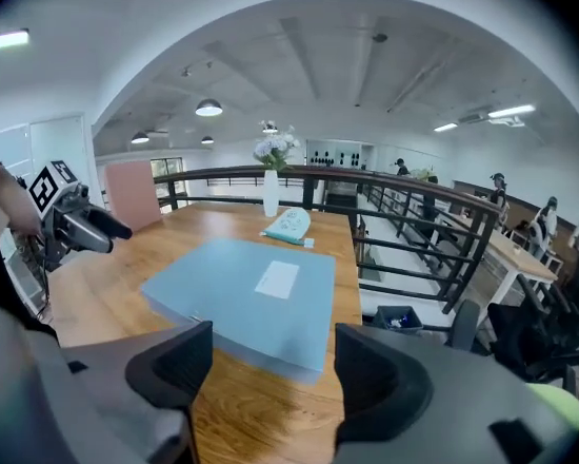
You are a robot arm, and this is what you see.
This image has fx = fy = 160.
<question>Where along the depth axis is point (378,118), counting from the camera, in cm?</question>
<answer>Roughly 488.8 centimeters from the viewpoint.</answer>
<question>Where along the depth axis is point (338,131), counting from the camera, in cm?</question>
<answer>Roughly 572.1 centimeters from the viewpoint.</answer>
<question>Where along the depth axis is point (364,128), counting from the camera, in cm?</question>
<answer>Roughly 535.4 centimeters from the viewpoint.</answer>
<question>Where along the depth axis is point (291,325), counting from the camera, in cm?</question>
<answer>Roughly 17.9 centimeters from the viewpoint.</answer>
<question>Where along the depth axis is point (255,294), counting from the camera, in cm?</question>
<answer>Roughly 22.4 centimeters from the viewpoint.</answer>
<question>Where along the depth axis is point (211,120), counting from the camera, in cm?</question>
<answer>Roughly 524.3 centimeters from the viewpoint.</answer>
